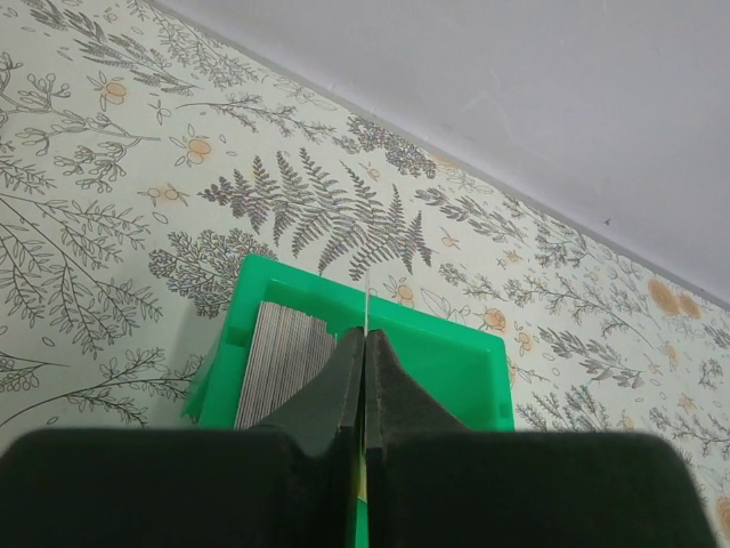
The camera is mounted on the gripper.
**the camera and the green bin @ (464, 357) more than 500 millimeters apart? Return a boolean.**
false

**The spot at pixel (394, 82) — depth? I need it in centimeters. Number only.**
39.4

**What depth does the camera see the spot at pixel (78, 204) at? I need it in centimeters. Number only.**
24.5

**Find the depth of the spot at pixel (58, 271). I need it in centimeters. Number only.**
22.5

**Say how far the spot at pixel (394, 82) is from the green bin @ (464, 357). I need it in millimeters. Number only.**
265

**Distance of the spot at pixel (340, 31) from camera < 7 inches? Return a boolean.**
false

